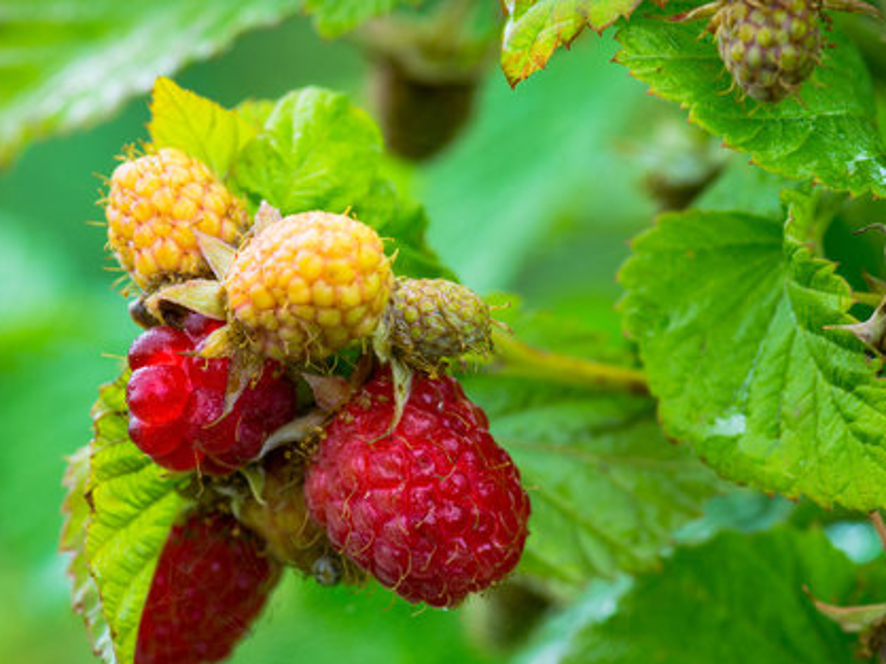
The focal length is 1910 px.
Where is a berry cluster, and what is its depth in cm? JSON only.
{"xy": [297, 421], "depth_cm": 17.1}
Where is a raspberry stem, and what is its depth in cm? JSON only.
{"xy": [564, 368], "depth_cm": 20.0}
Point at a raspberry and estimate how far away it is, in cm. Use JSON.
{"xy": [418, 491], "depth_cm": 16.5}
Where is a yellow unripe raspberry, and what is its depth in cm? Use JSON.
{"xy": [310, 285], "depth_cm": 15.9}
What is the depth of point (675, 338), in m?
0.185
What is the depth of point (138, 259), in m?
0.168
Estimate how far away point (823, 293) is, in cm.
17.1
